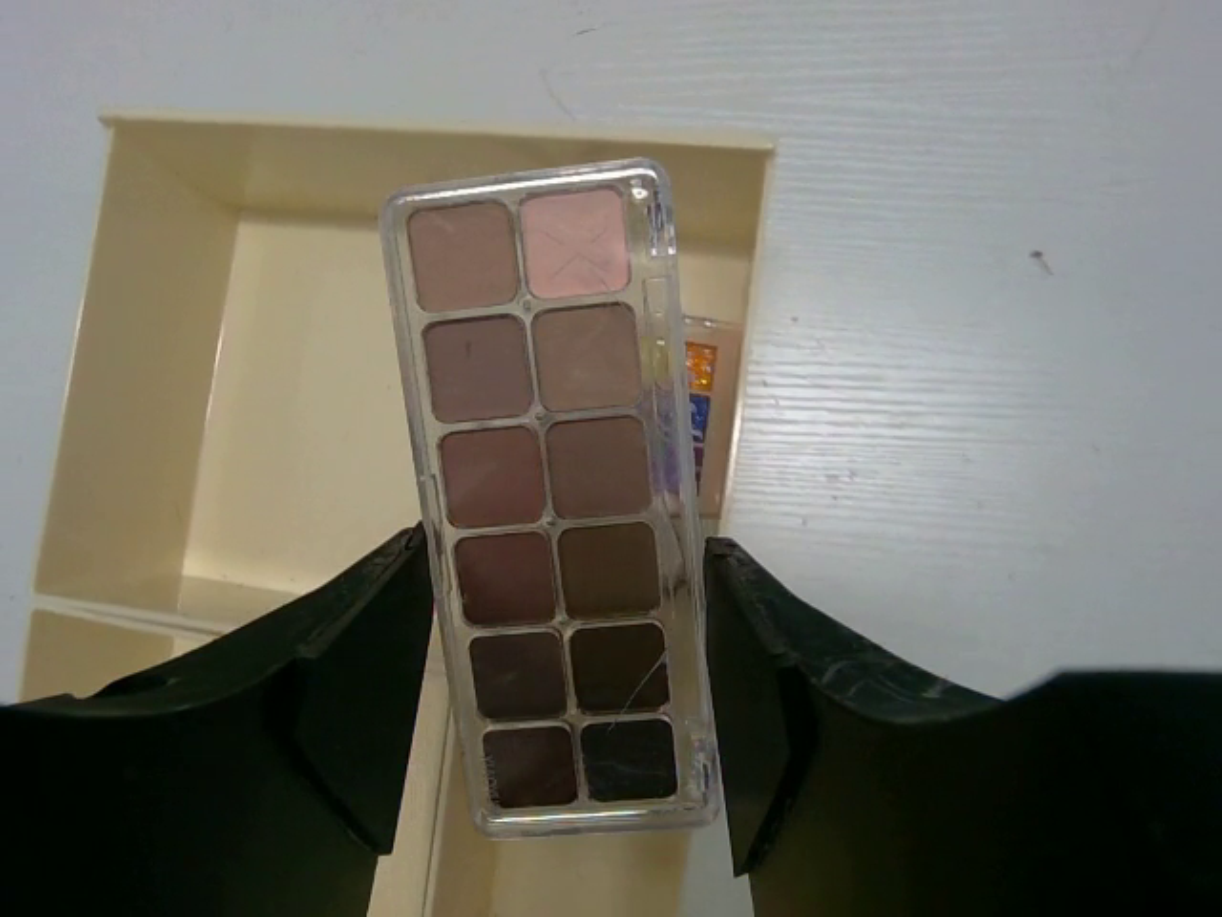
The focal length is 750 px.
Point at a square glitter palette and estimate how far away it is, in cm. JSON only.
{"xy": [531, 277], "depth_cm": 13.7}
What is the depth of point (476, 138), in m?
0.230
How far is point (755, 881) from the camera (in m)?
0.101
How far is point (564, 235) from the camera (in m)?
0.136
